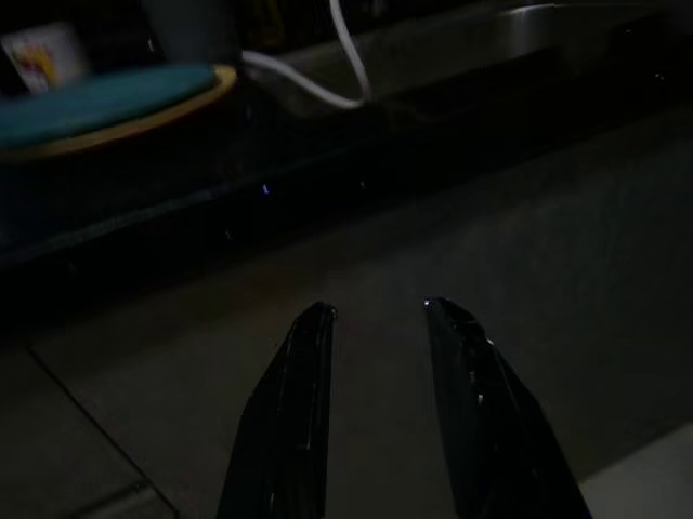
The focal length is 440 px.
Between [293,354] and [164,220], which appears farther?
[164,220]

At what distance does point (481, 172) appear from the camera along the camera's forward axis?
12.20 inches

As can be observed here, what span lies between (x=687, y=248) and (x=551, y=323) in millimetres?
188

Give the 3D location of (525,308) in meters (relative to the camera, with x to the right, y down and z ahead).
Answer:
(0.175, 0.056, 0.421)

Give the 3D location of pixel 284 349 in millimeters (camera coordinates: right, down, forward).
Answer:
(-11, 19, 85)

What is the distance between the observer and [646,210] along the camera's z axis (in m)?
0.422

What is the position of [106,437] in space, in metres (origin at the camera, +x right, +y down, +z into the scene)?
(-0.170, 0.135, 0.314)

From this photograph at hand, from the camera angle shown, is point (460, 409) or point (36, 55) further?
point (36, 55)

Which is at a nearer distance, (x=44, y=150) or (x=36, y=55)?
(x=44, y=150)

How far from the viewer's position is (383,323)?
0.356m

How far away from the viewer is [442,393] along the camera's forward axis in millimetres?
93

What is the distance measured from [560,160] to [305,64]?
1.362ft

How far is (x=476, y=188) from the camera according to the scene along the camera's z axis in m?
0.327

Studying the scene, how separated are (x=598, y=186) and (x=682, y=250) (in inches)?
7.72

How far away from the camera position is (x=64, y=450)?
307 millimetres

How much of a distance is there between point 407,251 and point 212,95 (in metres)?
0.187

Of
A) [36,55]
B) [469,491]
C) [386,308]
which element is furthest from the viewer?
[36,55]

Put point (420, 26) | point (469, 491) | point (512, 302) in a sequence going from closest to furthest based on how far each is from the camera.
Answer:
point (469, 491) < point (512, 302) < point (420, 26)

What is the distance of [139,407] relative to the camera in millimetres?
311

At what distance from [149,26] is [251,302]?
0.479m

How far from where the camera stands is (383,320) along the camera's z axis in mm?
354

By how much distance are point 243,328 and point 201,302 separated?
0.037m

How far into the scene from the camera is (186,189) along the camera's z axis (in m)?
0.242
